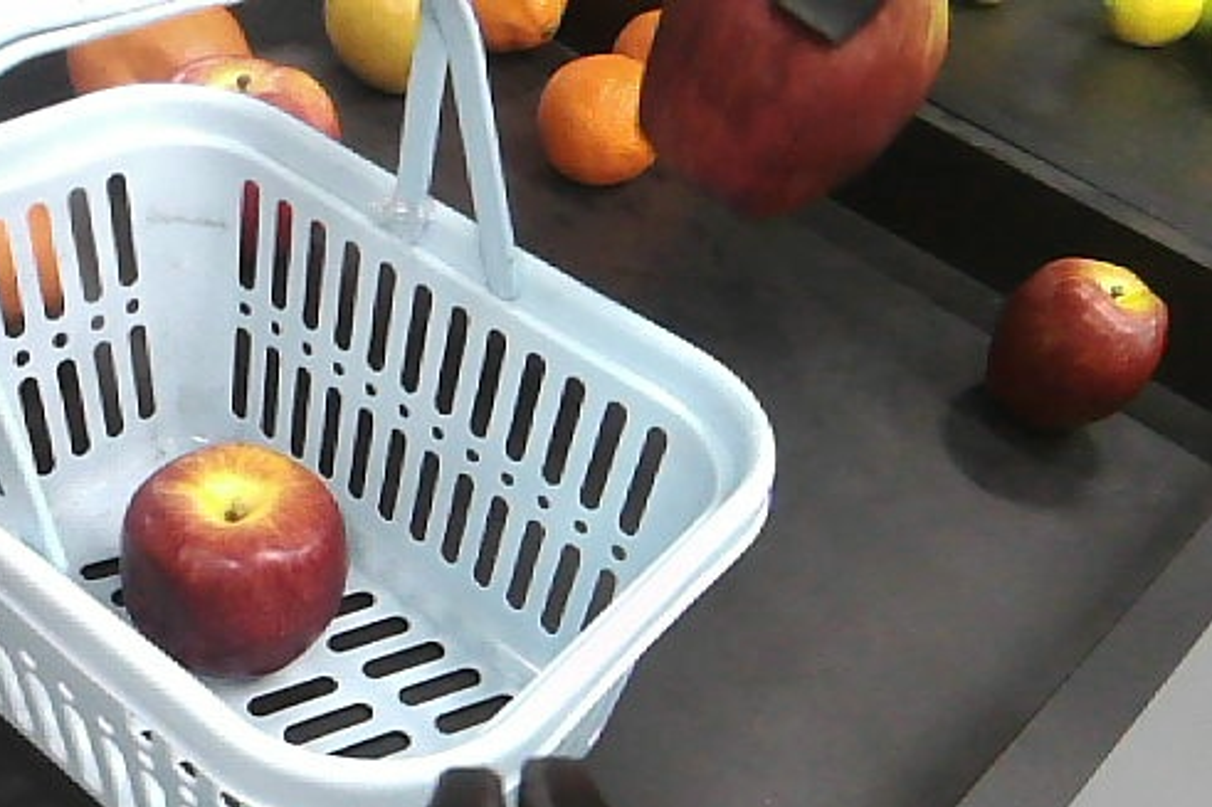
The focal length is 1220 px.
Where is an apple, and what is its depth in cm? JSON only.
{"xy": [230, 541], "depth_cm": 40.0}
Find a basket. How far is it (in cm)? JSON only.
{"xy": [544, 467], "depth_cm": 42.4}
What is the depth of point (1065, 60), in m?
0.982
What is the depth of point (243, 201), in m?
0.449
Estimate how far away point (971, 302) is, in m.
0.710
